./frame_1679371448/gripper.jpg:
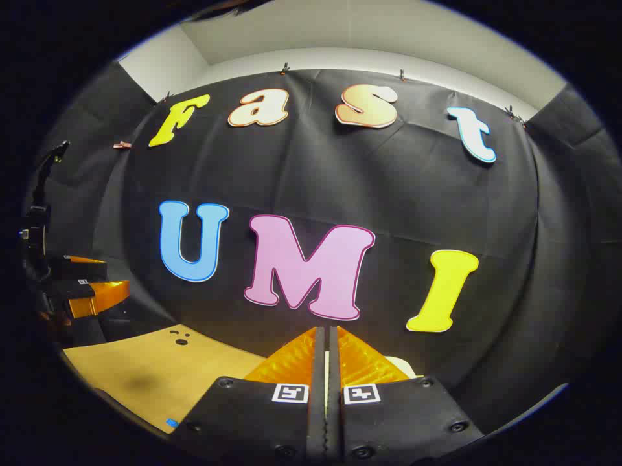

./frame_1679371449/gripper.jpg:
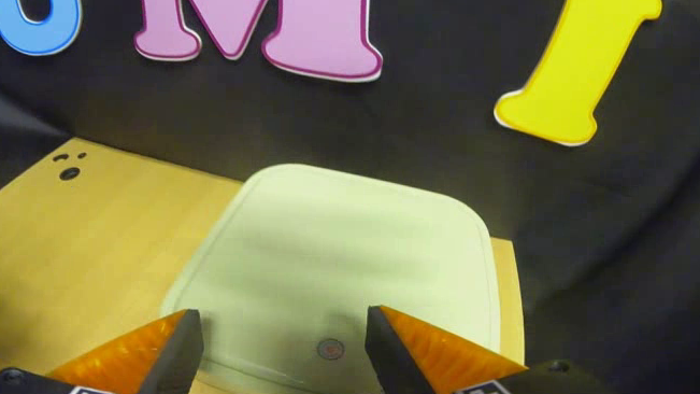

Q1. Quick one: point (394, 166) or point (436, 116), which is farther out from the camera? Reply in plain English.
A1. Point (394, 166), it's more distant.

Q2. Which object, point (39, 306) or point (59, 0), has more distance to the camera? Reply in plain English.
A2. Point (39, 306) is deeper.

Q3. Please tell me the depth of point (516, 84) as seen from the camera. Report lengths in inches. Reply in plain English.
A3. Somewhere near 14.0 inches.

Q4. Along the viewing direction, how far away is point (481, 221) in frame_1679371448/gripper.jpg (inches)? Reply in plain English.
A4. Around 17.4 inches.

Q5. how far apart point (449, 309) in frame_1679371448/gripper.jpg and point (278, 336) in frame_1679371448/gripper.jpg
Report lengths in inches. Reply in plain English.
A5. They're about 21.3 inches apart.

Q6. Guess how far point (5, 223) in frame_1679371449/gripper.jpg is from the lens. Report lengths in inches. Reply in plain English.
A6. Somewhere near 17.1 inches.

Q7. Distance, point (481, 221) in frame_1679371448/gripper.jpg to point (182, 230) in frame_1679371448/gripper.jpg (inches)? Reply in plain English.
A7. Around 36.3 inches, point to point.

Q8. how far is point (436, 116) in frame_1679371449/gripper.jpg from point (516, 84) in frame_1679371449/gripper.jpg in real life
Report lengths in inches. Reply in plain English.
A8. ~4.6 inches

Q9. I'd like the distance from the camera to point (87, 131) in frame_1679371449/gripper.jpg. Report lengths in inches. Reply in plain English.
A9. Close to 24.5 inches.

